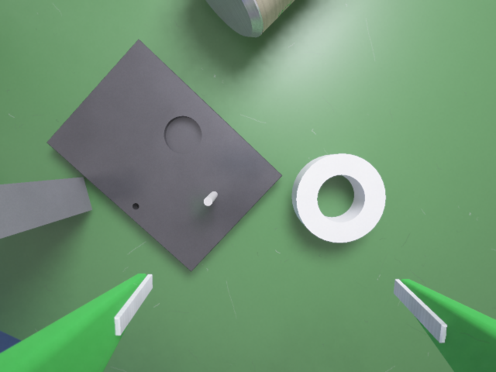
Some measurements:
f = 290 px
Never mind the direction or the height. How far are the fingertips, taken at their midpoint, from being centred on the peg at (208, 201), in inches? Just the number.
1.8
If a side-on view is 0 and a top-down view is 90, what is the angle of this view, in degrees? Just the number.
85
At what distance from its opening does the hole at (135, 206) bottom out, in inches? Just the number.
0.3
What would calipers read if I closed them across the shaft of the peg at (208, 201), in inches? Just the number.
0.2
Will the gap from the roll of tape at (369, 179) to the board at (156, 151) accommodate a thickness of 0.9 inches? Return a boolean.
False
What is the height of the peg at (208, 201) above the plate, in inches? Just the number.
1.4
